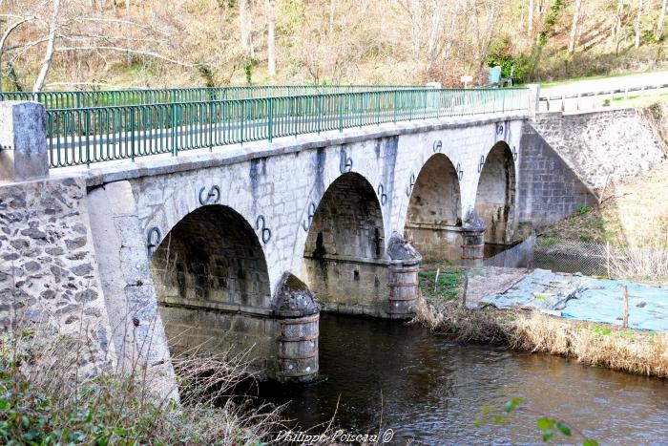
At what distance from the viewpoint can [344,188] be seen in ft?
67.7

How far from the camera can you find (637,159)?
31.7 meters

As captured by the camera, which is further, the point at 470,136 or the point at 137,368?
the point at 470,136

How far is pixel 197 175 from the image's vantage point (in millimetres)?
13617

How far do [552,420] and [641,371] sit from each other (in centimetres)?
1420

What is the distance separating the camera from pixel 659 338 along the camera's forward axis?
17766 mm

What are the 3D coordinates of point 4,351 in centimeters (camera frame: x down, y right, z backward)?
(112, -286, -782)

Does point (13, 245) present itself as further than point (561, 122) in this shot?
No

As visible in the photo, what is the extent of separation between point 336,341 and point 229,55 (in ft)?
91.0

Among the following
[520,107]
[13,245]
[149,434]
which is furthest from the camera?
[520,107]

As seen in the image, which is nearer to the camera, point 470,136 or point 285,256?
point 285,256

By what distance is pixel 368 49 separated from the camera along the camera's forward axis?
46469 millimetres

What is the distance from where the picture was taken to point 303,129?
56.8ft

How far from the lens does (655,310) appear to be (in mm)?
19938

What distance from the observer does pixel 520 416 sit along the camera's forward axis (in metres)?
15.2

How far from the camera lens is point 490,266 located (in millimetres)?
25125

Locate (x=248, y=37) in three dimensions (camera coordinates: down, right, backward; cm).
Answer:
(-944, -435, -4597)

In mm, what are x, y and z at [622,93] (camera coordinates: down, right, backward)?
(-5185, 11532, -36031)

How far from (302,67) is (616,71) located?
654 inches

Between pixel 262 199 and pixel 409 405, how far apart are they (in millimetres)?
4455

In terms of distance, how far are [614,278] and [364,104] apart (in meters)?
8.50

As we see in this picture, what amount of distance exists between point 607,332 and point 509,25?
34.9m

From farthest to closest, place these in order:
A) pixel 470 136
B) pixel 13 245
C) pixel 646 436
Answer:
pixel 470 136, pixel 646 436, pixel 13 245
